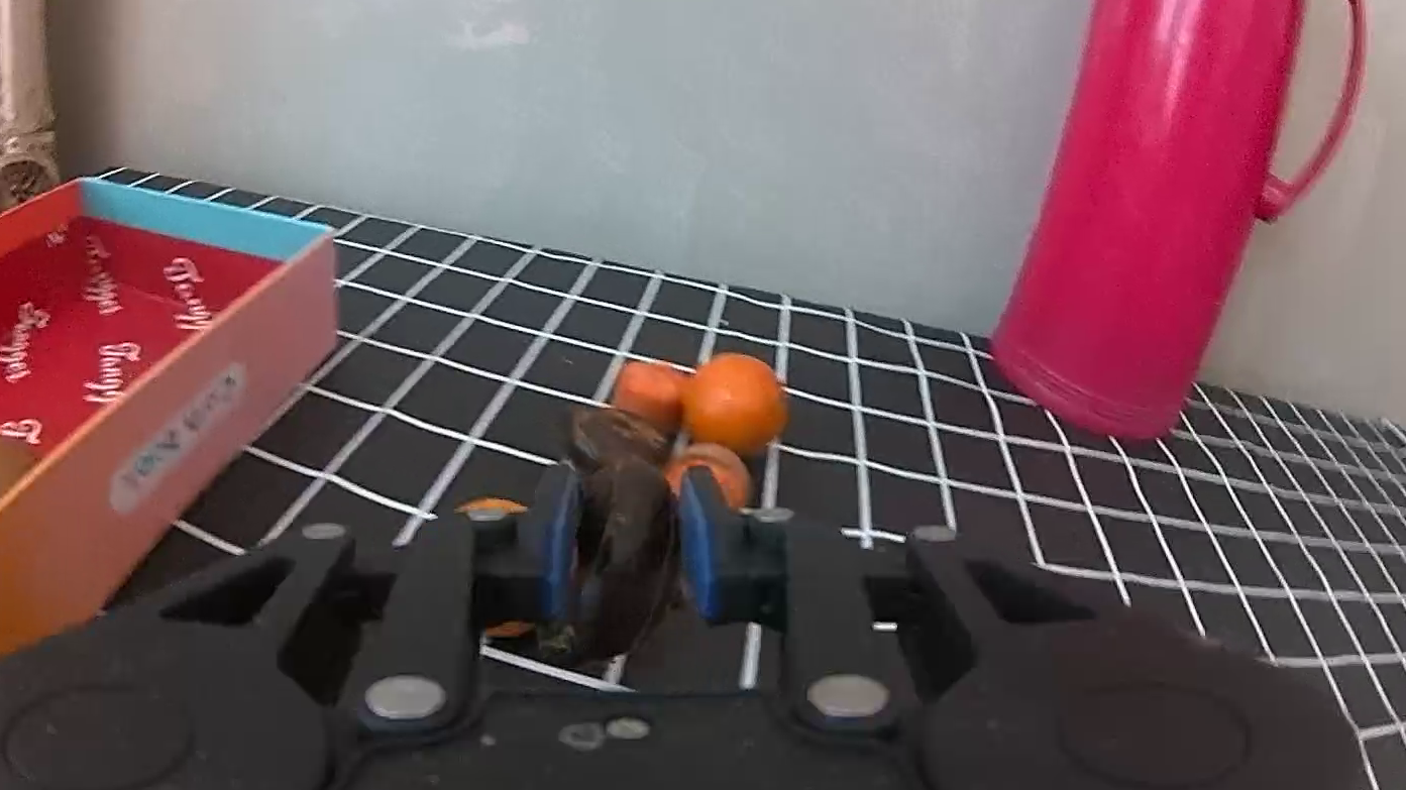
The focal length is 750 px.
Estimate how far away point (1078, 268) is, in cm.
35.8
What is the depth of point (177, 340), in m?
0.30
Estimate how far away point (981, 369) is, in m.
0.41
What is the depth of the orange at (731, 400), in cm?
30.0
